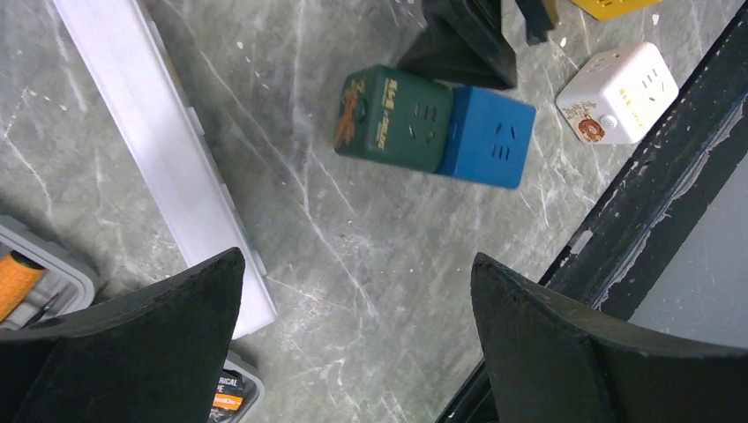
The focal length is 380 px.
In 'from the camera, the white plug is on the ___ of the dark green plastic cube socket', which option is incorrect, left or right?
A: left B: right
A
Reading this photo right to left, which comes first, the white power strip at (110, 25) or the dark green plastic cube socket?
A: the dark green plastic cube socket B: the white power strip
A
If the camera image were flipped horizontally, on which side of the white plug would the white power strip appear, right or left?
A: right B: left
A
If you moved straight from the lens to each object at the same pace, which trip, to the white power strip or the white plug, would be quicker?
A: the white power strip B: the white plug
A
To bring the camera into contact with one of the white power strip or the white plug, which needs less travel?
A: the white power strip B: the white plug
A
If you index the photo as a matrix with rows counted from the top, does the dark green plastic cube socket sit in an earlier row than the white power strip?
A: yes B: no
B
